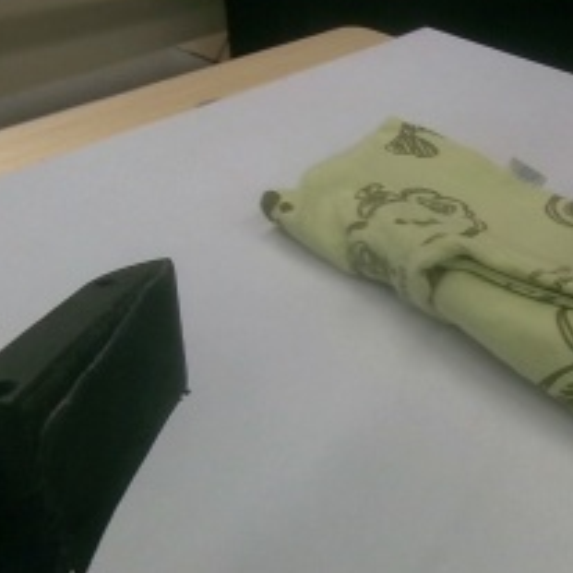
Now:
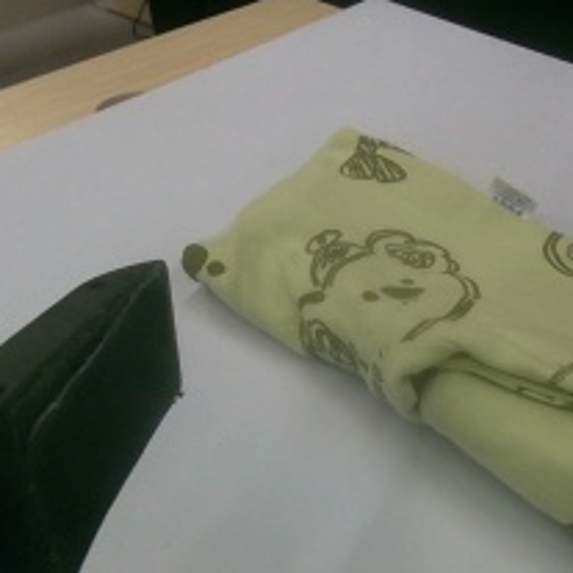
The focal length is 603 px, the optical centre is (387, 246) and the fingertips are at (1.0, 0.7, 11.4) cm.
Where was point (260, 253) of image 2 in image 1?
[320, 198]
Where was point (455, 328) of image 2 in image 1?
[462, 238]
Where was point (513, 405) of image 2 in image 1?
[502, 295]
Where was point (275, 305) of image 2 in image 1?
[330, 233]
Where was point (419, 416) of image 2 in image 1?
[433, 307]
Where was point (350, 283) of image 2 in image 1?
[386, 215]
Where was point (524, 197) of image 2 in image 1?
[536, 173]
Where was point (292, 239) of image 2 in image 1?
[345, 189]
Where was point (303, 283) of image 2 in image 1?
[351, 217]
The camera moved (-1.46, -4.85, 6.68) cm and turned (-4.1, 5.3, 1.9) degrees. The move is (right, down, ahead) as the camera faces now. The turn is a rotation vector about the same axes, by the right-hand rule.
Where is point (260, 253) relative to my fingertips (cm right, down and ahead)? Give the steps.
Same point in image 1: (320, 198)
Lens distortion: small
Without the rotation = (320, 198) rotated by (4.1, -5.3, -1.9) degrees = (260, 156)
Shift in y = 156 - 253 = -97 px
Pixels from centre = 156 - 246 = -90 px
Depth = (focal length * move down - pixels from centre * move ahead) / shift = (603 * (-4.85) - (-90) * 6.68) / (-97) = (-2924.55 - (-601.2)) / (-97) = -2323.35 / (-97) = 24.0 cm
Right of the camera = (x - centre x) * depth / focal length = (260 - 387) * 24.0 / 603 = -5.1 cm
Down from the camera = (y - centre y) * depth / focal length = (253 - 246) * 24.0 / 603 = 0.3 cm
Offset = (right, down, depth) - fingertips = (-5.1, 0.3, 24.0) - (1.0, 0.7, 11.4) = (-6.1, -0.4, 12.6) cm
Is that point where the fingertips would close? no
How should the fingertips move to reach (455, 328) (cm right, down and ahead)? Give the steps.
Same point in image 1: (462, 238)
Lens distortion: small
Without the rotation = (462, 238) rotated by (4.1, -5.3, -1.9) degrees = (405, 193)
Shift in y = 193 - 328 = -135 px
Pixels from centre = 193 - 246 = -53 px
Depth = (focal length * move down - pixels from centre * move ahead) / shift = (603 * (-4.85) - (-53) * 6.68) / (-135) = (-2924.55 - (-354.04)) / (-135) = -2570.51 / (-135) = 19.0 cm
Right of the camera = (x - centre x) * depth / focal length = (455 - 387) * 19.0 / 603 = 2.1 cm
Down from the camera = (y - centre y) * depth / focal length = (328 - 246) * 19.0 / 603 = 2.6 cm
Offset = (right, down, depth) - fingertips = (2.1, 2.6, 19.0) - (1.0, 0.7, 11.4) = (1.1, 1.9, 7.6) cm
Is that point where the fingertips would close? no
